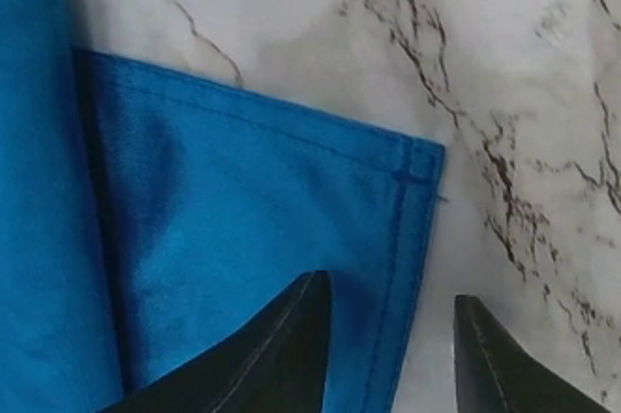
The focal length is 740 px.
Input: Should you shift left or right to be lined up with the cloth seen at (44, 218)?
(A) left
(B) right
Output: A
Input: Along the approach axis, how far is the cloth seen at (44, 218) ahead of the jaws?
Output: 11 millimetres
